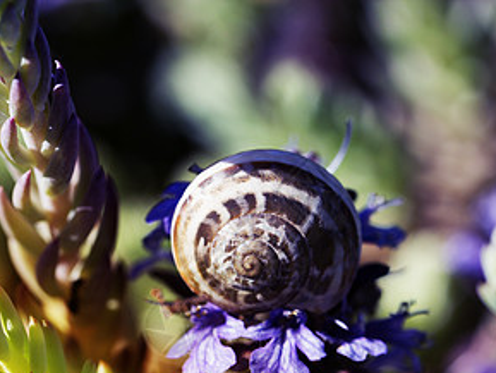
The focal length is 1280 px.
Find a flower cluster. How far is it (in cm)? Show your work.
Position in the image: (289, 325)
Edge pixels: (134, 270), (423, 336)
Apparent size = √((423 − 134)² + (336 − 270)²) = 296 px
Physical size ≈ 4.1 cm
Distance from the camera = focal length × physical size / apparent size = 1280 × 4.1 / 296 = 17.7 cm
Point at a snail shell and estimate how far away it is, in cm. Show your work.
Position in the image: (266, 234)
Edge pixels: (172, 222), (361, 244)
Apparent size = √((361 − 172)² + (244 − 222)²) = 190 px
Physical size ≈ 2.5 cm
Distance from the camera = focal length × physical size / apparent size = 1280 × 2.5 / 190 = 16.8 cm
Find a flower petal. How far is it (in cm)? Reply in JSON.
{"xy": [362, 348], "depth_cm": 17.4}
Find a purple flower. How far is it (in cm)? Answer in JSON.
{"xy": [206, 344], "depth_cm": 17.5}
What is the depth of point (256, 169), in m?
0.170
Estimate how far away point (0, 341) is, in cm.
16.5
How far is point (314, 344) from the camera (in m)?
0.172
